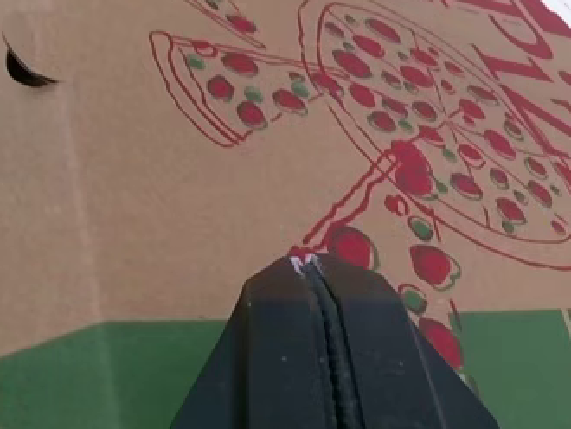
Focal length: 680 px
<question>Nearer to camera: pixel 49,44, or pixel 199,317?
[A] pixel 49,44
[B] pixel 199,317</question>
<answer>B</answer>
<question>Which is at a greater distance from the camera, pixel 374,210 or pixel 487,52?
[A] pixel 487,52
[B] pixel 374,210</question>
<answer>A</answer>
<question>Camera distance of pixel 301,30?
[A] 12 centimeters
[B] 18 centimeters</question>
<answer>B</answer>
